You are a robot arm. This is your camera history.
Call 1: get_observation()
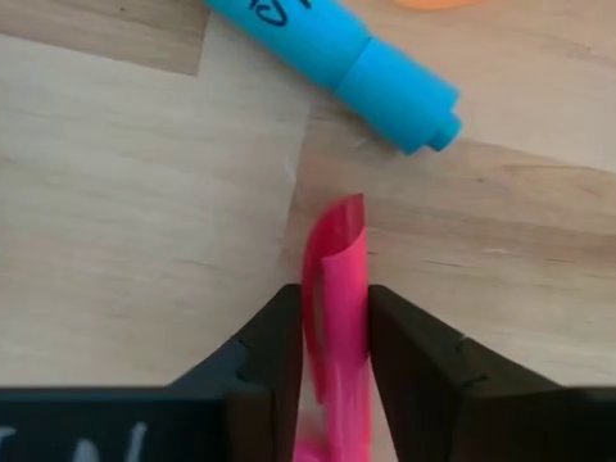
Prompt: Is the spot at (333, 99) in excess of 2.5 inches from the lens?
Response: Yes.

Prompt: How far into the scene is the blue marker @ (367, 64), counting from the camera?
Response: Approx. 3.4 inches.

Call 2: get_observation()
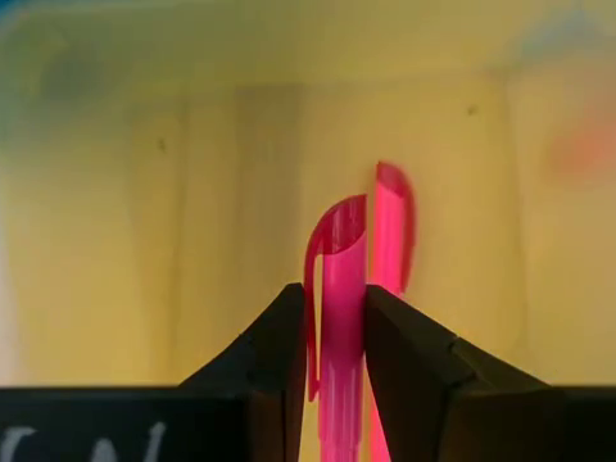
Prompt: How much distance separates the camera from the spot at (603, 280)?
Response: Approx. 7.2 inches.

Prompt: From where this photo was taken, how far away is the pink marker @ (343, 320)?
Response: Approx. 3.9 inches.

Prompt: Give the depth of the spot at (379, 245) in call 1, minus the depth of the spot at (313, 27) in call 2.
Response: -2.4 inches.

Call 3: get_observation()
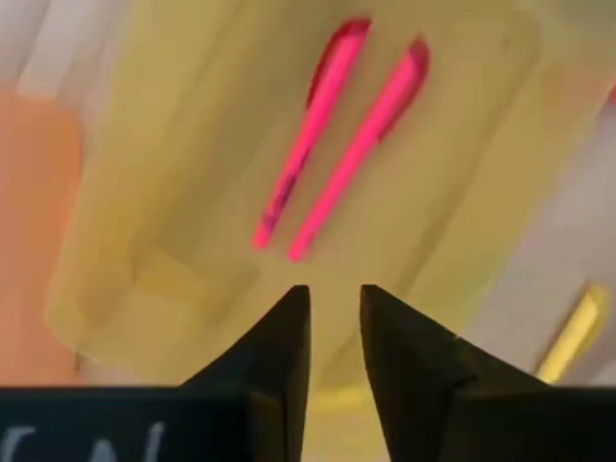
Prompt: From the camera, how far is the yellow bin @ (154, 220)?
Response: Approx. 10.0 inches.

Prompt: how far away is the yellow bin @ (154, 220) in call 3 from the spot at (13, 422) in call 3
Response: Approx. 9.1 inches.

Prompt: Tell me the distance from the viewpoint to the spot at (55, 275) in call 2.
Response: Approx. 6.7 inches.

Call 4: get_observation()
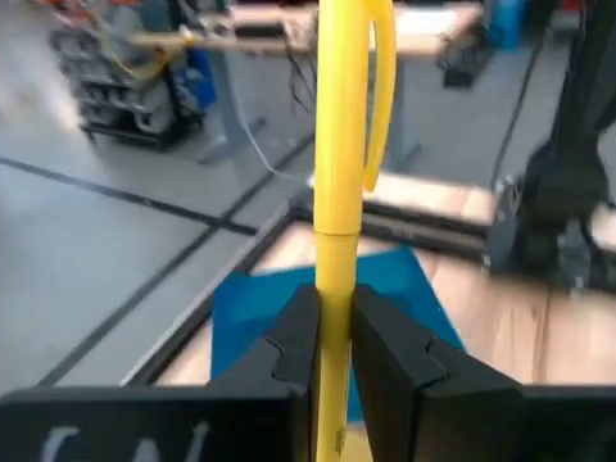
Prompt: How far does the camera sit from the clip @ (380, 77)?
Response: Approx. 3.8 inches.

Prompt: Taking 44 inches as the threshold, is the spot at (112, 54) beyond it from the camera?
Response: Yes.

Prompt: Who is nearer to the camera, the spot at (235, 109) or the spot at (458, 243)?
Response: The spot at (458, 243).

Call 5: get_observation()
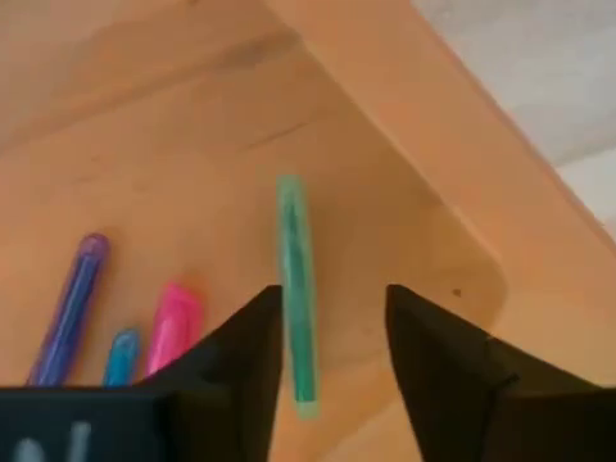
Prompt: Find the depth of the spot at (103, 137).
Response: Approx. 5.5 inches.

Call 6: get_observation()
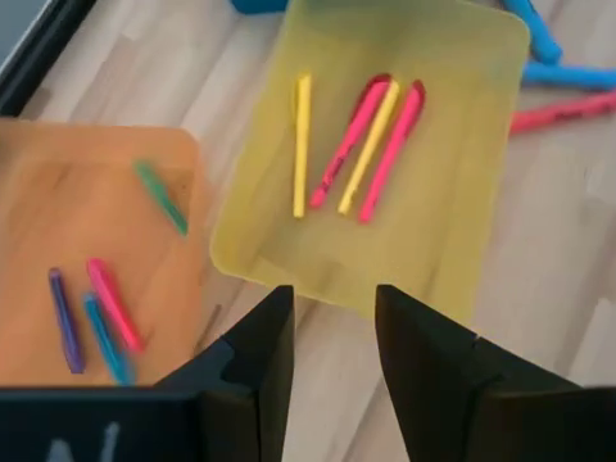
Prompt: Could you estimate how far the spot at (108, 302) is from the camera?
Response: Approx. 13.0 inches.

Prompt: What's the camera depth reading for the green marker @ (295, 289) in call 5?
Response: Approx. 5.8 inches.

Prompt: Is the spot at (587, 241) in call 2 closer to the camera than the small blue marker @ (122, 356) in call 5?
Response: No.

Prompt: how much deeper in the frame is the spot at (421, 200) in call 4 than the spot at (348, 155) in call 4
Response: Approx. 24.4 inches.

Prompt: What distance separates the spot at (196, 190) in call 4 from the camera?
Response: Approx. 101.3 inches.

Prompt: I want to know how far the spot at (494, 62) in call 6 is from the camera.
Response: Approx. 15.4 inches.

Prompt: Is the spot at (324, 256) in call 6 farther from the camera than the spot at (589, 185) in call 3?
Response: Yes.

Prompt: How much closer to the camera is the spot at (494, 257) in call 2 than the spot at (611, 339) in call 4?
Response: 11.6 inches.

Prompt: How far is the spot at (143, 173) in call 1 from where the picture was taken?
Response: Approx. 4.0 inches.

